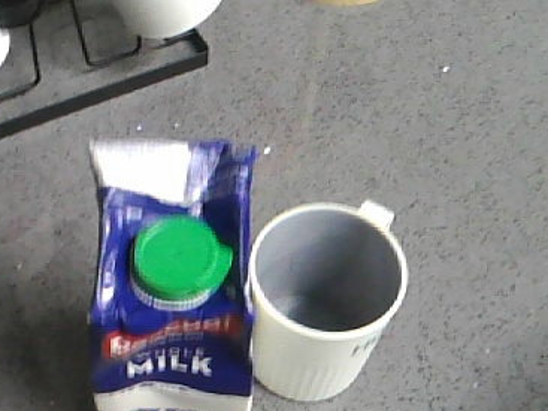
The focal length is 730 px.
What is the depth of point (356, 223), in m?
0.406
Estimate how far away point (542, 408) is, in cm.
44.7
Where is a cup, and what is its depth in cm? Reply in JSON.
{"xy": [326, 296], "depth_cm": 46.1}
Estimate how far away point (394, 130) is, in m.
0.555
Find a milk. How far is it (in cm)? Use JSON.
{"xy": [169, 337], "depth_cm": 28.6}
